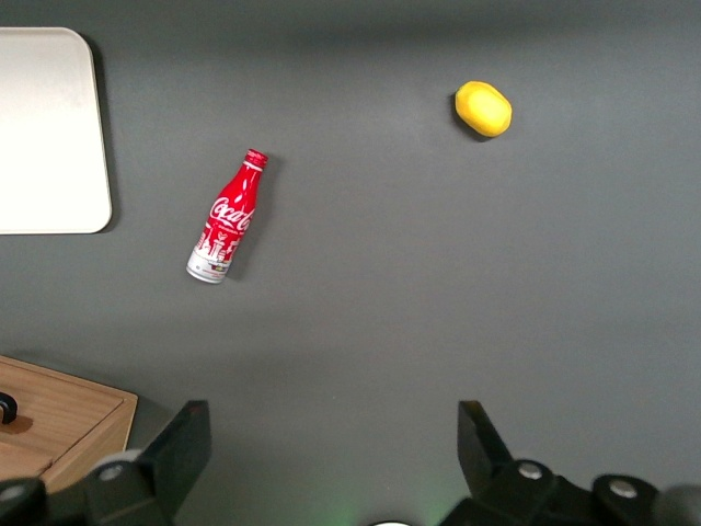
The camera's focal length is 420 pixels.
the cabinet near (60, 421) camera depth (metres)	0.55
depth at pixel (400, 76) (metres)	0.56
nearer item, pixel (677, 76) vs pixel (79, 483)	pixel (79, 483)
camera range to pixel (64, 161) (metres)	0.59
distance pixel (400, 76) to the cabinet near (60, 421) (metres)	0.64
distance camera to pixel (271, 350) (metres)	0.63
farther one between pixel (579, 346) and pixel (34, 454)	pixel (579, 346)
